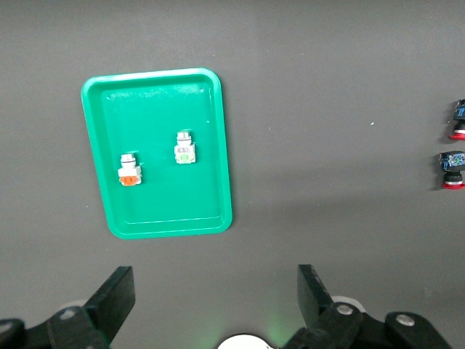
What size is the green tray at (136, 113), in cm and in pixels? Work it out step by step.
Actual size ≈ 33.1 cm
Edges: (149, 72), (164, 236)
Size in pixels = √((164 - 149)² + (236 - 72)²) = 165 px
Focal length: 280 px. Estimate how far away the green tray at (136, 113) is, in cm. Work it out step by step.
Distance from the camera = focal length × actual size / size in pixels = 280 × 33.1 / 165 = 56.2 cm
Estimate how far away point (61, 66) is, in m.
0.535
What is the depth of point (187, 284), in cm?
66.2
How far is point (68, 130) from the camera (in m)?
0.566
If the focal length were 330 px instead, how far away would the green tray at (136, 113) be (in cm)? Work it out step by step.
Distance from the camera = focal length × actual size / size in pixels = 330 × 33.1 / 165 = 66.2 cm
